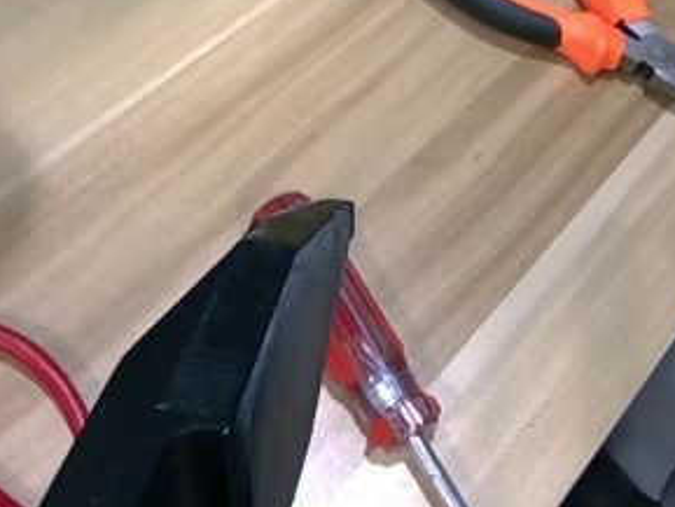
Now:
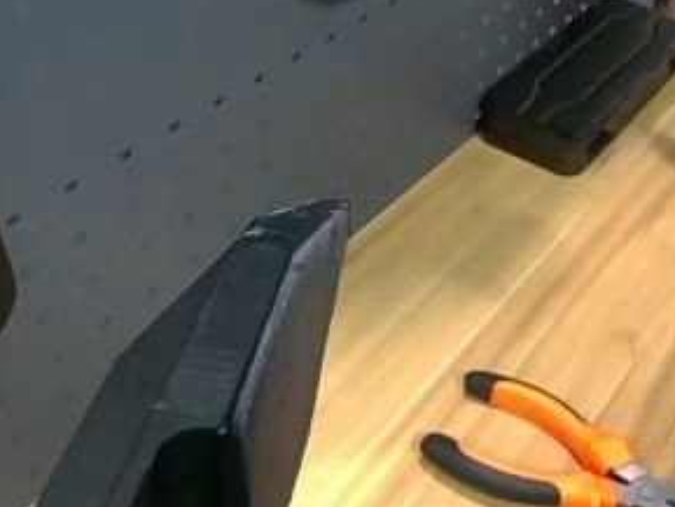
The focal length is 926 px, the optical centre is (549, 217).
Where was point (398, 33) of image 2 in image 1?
out of view
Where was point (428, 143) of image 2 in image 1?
out of view
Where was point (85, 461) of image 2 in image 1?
on the gripper
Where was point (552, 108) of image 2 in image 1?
out of view
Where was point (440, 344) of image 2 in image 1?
out of view
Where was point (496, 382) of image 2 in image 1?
out of view
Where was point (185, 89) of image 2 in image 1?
out of view
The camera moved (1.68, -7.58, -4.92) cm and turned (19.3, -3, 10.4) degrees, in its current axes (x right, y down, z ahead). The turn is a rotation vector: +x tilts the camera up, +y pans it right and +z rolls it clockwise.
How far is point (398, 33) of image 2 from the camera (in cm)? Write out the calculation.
Same point in image 1: out of view, so can't triangulate
Depth ≈ 48.6 cm
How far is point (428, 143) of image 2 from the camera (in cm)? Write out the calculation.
Same point in image 1: out of view, so can't triangulate
Depth ≈ 56.6 cm
